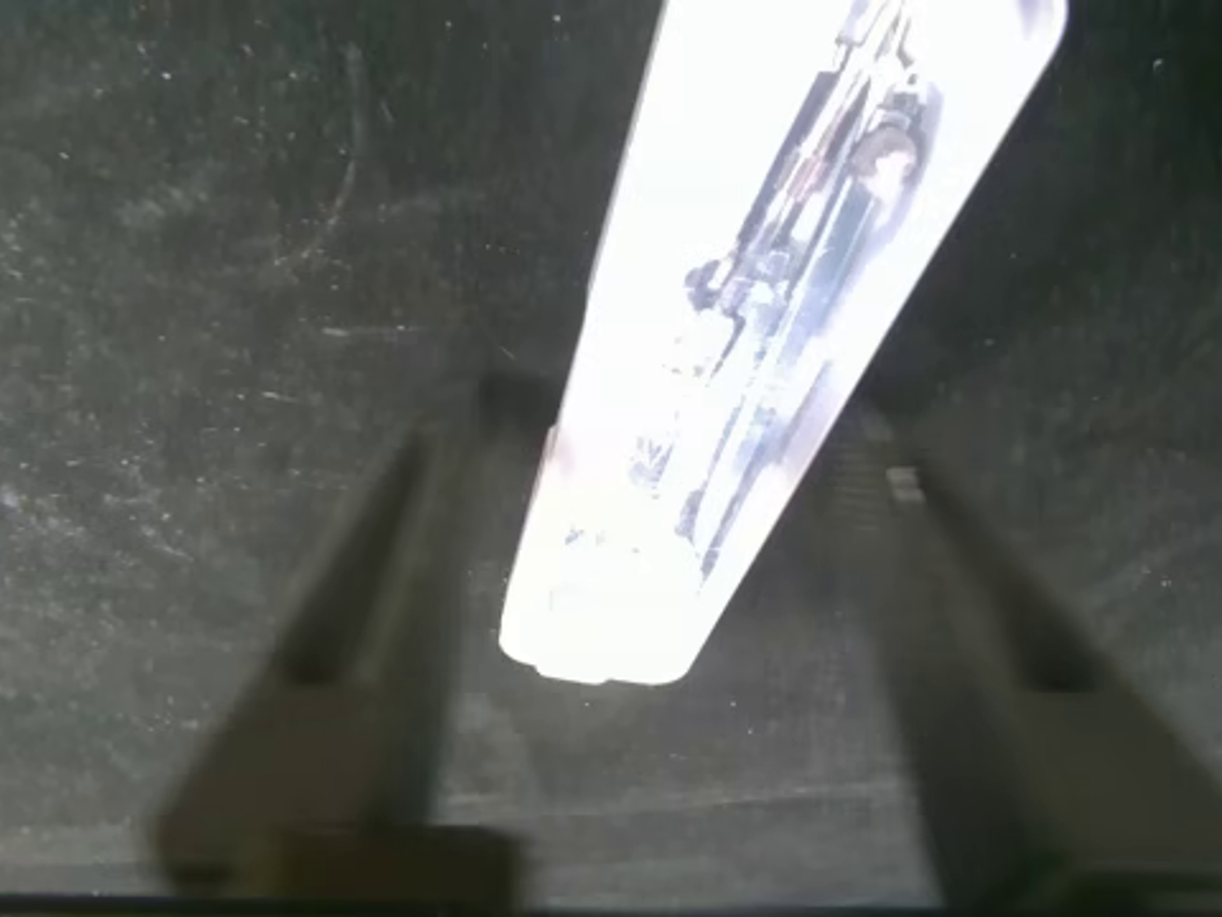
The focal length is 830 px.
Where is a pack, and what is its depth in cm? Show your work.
Position in the image: (777, 281)
Opposite edges: (604, 219), (860, 371)
Span in the image = √((860 - 604)² + (371 - 219)²) = 298 px
Real span ≈ 3.6 cm
Depth = focal length × real span / span in the image = 830 × 3.6 / 298 = 10.0 cm
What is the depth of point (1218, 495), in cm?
12.5
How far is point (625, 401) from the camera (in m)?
0.110
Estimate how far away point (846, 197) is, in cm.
8.8
